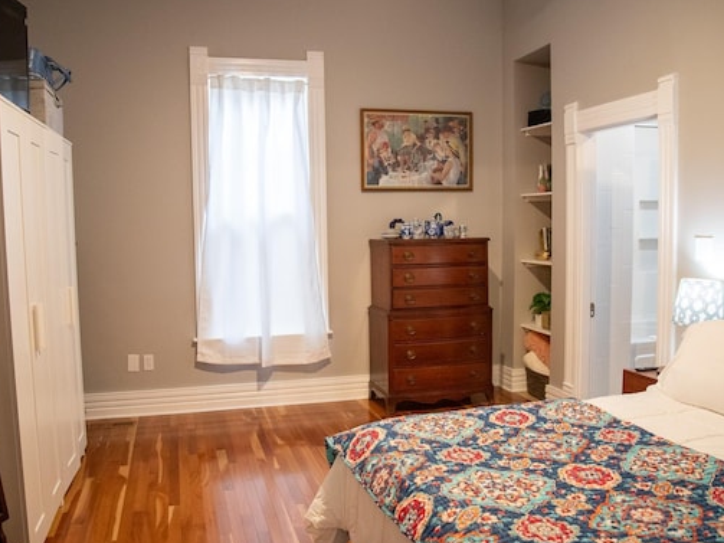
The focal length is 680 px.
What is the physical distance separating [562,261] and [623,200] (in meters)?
0.61

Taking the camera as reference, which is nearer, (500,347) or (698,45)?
(698,45)

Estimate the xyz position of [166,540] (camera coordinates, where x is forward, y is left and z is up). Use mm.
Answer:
(2966, 844, -1163)

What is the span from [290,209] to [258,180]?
0.31 m

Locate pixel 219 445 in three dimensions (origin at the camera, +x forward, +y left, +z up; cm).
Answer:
(421, 87, -107)

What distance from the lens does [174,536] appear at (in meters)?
3.00

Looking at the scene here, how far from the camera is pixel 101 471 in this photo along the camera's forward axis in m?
3.81

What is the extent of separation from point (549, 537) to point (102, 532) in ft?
7.39

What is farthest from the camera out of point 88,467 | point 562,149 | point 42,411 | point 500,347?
point 500,347

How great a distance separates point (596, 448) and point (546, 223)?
3.38m

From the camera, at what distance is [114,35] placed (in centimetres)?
470

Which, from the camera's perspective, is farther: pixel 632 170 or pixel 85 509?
pixel 632 170

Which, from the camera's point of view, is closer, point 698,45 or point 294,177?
point 698,45

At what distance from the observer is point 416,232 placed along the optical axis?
4.92 m

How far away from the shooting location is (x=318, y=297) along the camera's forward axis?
199 inches

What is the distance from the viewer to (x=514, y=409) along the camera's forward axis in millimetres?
2597

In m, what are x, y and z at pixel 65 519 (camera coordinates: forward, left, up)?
(3.21, 1.38, -1.15)

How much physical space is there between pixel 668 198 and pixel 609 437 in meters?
1.75

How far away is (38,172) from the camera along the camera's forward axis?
3.15m

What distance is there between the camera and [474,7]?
529 cm

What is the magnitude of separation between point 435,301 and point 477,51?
2.08 meters

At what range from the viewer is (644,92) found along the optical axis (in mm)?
3701

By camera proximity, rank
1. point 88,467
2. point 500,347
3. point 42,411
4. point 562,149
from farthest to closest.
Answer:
point 500,347 → point 562,149 → point 88,467 → point 42,411
